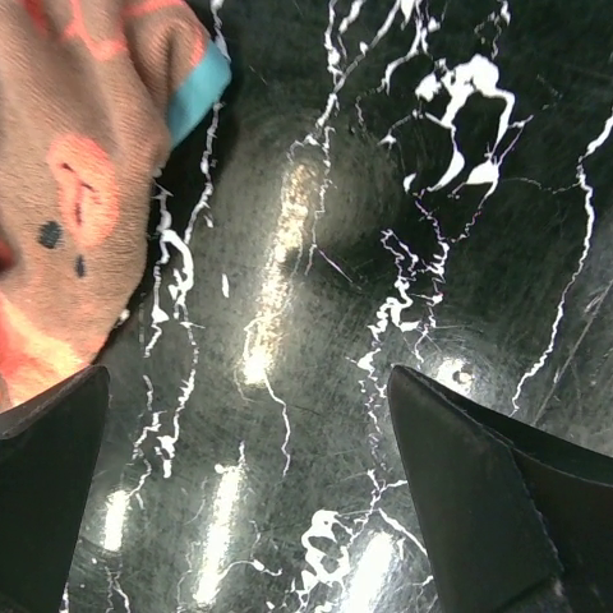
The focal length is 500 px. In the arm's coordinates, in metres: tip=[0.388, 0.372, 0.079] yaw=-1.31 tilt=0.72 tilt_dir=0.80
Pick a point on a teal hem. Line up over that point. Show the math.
Teal hem: at (201, 90)
Where the gripper would land: (312, 321)
Gap right in the picture ≈ -0.038 m
Gap up in the picture ≈ 0.088 m
Picture right, in the arm's axes = (cos(yaw), sin(yaw)) = (cos(-1.31), sin(-1.31)) = (0.258, -0.966)
Picture up, in the arm's axes = (-sin(yaw), cos(yaw)) = (0.966, 0.258)
Move = gap right × picture right + gap up × picture up = -0.038 × (0.258, -0.966) + 0.088 × (0.966, 0.258) = (0.075, 0.059) m
Goal = tip + move = (0.388, 0.372) + (0.075, 0.059) = (0.463, 0.431) m
Distance to move = √(0.075² + 0.059²) = 0.095 m
Lined up to begin with (within 0.02 m)? 0.095 ≥ 0.02, so no
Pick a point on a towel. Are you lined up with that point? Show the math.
Towel: at (13, 147)
Where the gripper would land: (312, 321)
Gap right in the picture ≈ -0.105 m
Gap up in the picture ≈ 0.069 m
Picture right, in the arm's axes = (cos(yaw), sin(yaw)) = (cos(-1.31), sin(-1.31)) = (0.258, -0.966)
Picture up, in the arm's axes = (-sin(yaw), cos(yaw)) = (0.966, 0.258)
Move = gap right × picture right + gap up × picture up = -0.105 × (0.258, -0.966) + 0.069 × (0.966, 0.258) = (0.040, 0.119) m
Goal = tip + move = (0.388, 0.372) + (0.040, 0.119) = (0.428, 0.491) m
Distance to move = √(0.040² + 0.119²) = 0.126 m
Lined up (within 0.02 m)? 0.126 ≥ 0.02, so no
